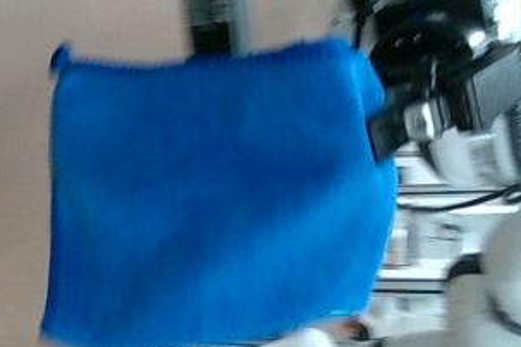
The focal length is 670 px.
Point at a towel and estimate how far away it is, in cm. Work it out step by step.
Pixel: (224, 203)
Edge pixels: (54, 199), (394, 190)
Span in pixels = sqrt((394 - 54)**2 + (199 - 190)**2) = 340 px
True span ~ 18.3 cm
Depth = focal length * true span / span in pixels = 670 * 18.3 / 340 = 36.1 cm
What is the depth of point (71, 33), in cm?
105.1
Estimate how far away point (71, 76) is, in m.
0.353
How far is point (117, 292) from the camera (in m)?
0.358
